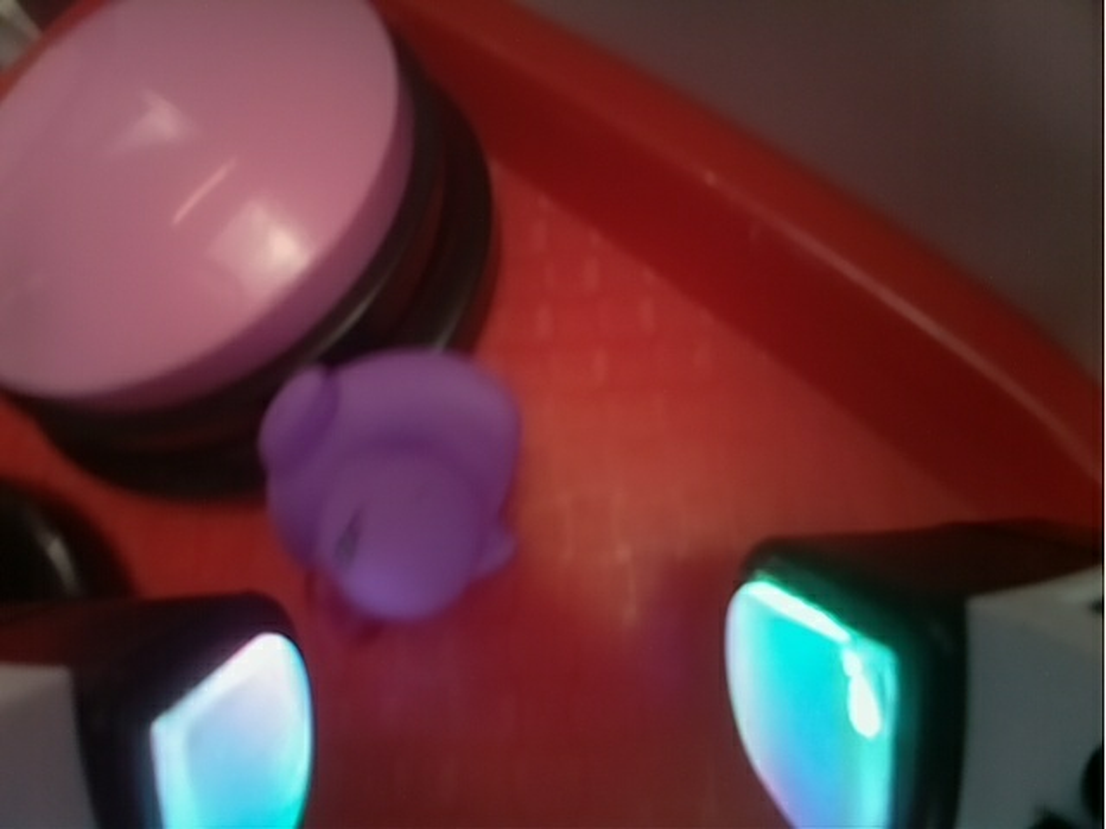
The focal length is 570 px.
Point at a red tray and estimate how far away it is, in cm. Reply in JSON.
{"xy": [738, 361], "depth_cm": 9.3}
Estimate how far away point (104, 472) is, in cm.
8.2
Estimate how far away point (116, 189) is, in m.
0.07
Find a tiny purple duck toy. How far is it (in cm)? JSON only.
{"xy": [389, 449], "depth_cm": 6.5}
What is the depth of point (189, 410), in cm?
7.0
